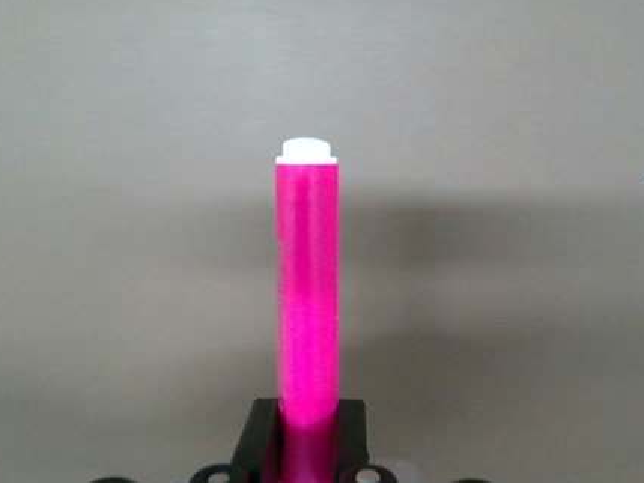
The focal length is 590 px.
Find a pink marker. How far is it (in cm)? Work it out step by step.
Position in the image: (306, 169)
Opposite edges: (279, 334), (336, 334)
Span in pixels = 336 − 279 = 57 px
Actual span ≈ 1.3 cm
Depth = focal length × actual span / span in pixels = 590 × 1.3 / 57 = 13.5 cm
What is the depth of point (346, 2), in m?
0.247
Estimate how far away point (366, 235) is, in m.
0.261
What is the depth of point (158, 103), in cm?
25.5
